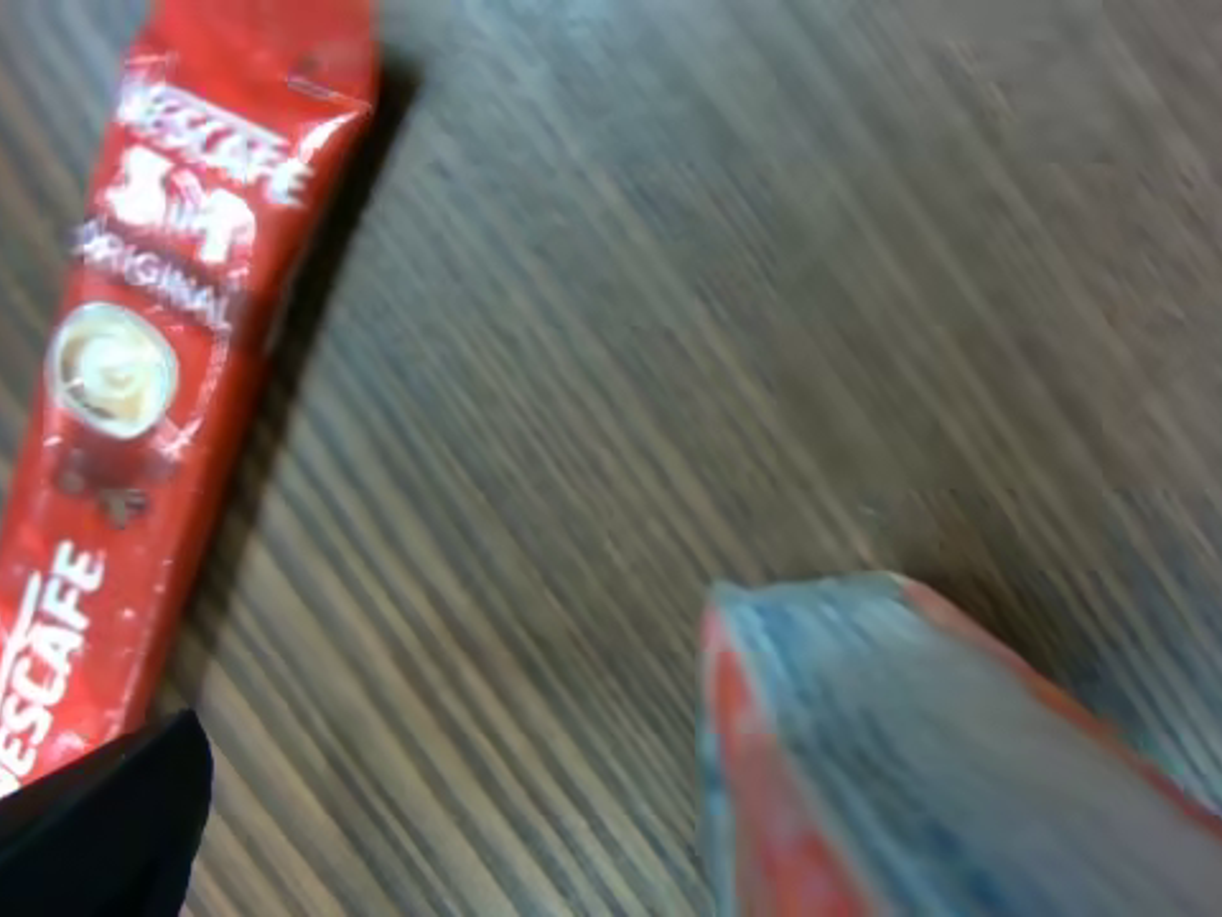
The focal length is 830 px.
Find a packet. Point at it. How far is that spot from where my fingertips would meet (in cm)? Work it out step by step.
Where the fingertips would meet: at (604, 759), depth ≈ 9.5 cm
Packet: at (248, 72), depth ≈ 9.8 cm
Ahead = object depth - fingertip depth = 9.8 - 9.5 = 0.3 cm
Right of the fingertips ≈ -4.2 cm
Down from the fingertips ≈ -8.0 cm
Straight-line distance = √(ahead² + right² + down²) = √(0.3² + (-4.2)² + (-8.0)²) = 9.0 cm
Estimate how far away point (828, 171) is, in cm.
9.1
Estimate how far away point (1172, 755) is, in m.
0.094
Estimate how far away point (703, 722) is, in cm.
10.4
